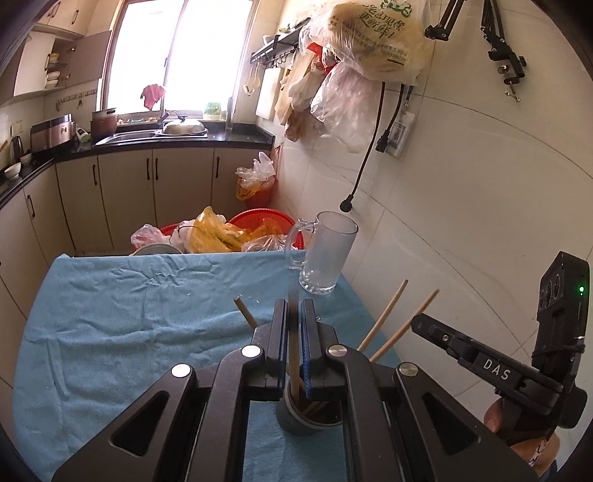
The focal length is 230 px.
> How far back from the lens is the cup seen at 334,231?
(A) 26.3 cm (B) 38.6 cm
B
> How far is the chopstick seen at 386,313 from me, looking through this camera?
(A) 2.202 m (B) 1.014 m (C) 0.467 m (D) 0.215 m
D
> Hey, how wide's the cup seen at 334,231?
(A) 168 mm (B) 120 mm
B
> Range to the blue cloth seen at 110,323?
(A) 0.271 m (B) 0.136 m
A
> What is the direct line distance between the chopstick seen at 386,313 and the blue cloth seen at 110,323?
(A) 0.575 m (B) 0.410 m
B
